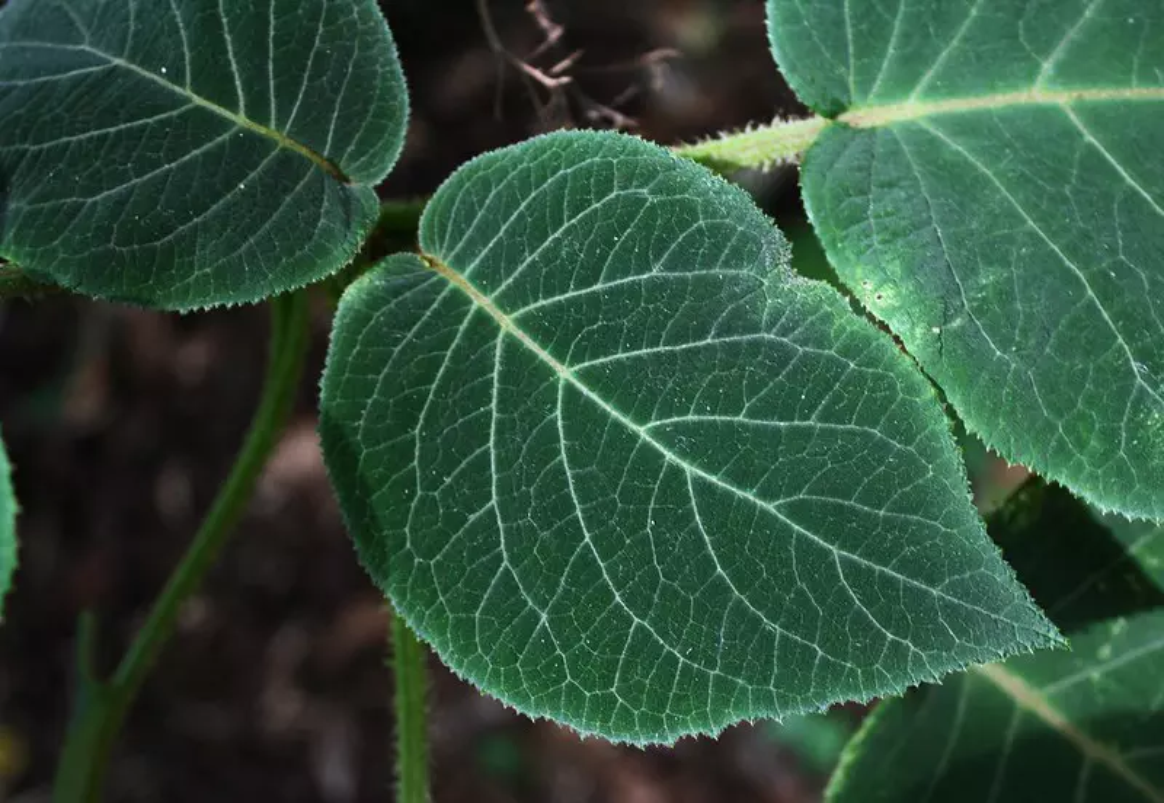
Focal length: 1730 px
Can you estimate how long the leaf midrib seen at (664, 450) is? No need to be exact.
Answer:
~0.11 m
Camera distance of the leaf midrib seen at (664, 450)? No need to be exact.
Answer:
~0.24 m
